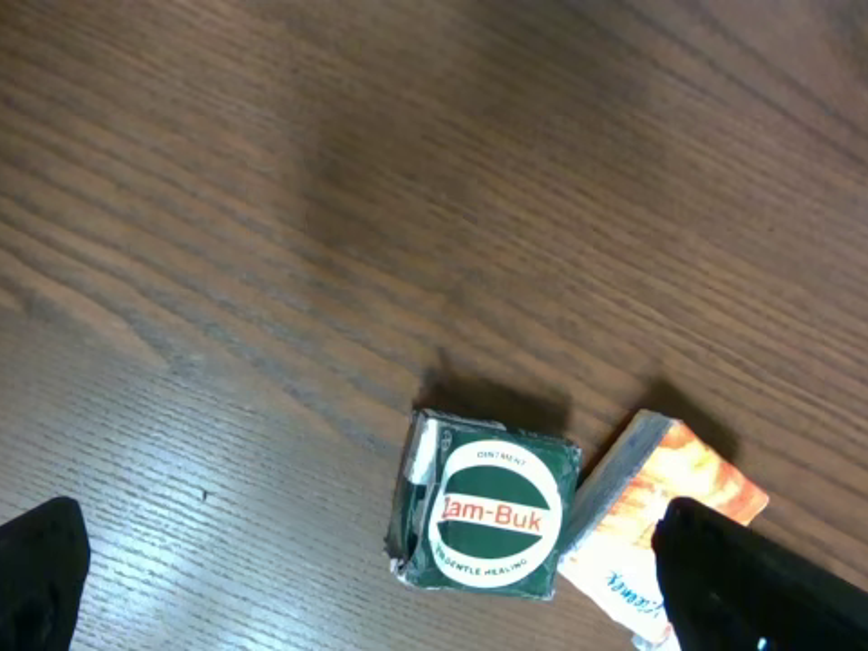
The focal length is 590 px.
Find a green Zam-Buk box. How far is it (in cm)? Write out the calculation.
Position in the image: (489, 476)
Endpoints: (395, 493), (562, 525)
Span in the image = sqrt((562 - 395)**2 + (525 - 493)**2) = 170 px
Physical span ~ 6.3 cm
Depth = focal length * physical span / span in the image = 590 * 6.3 / 170 = 21.9 cm
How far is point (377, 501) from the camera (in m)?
0.241
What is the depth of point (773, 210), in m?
0.249
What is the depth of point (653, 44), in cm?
24.2
